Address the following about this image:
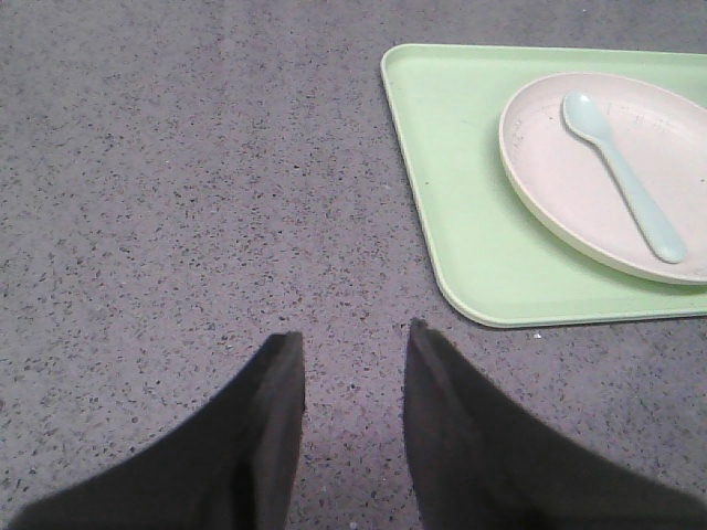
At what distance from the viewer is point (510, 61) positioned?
1.561 ft

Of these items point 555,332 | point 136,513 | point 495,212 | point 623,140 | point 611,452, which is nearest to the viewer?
point 136,513

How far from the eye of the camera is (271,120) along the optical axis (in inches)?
15.51

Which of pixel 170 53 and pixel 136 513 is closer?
pixel 136 513

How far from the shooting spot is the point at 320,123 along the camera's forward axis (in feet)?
1.310

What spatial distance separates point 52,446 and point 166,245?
0.117 metres

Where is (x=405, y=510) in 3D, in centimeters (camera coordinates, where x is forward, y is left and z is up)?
(24.4, -2.3, -12.1)

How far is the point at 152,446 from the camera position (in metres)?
0.073

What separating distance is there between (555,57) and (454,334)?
0.304 meters

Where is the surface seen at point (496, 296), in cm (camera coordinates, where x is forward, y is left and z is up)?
(32.0, -8.4, -3.3)

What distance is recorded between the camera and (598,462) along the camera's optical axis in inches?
2.74

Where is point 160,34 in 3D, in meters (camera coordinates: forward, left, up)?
(0.440, 0.156, 0.166)

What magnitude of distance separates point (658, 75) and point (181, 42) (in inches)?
16.41

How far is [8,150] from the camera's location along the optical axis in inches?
13.58

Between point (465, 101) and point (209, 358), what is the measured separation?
0.284 metres

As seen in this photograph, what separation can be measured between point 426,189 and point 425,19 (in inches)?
8.79

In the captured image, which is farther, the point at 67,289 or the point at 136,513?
the point at 67,289

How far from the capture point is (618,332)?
0.318 m

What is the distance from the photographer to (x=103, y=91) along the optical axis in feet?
1.281

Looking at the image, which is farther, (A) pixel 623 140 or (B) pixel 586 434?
(A) pixel 623 140

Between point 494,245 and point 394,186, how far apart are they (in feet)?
0.254

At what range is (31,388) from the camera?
256 millimetres

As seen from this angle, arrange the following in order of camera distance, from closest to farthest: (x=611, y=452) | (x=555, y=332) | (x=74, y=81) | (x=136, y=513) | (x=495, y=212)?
(x=136, y=513) < (x=611, y=452) < (x=555, y=332) < (x=495, y=212) < (x=74, y=81)
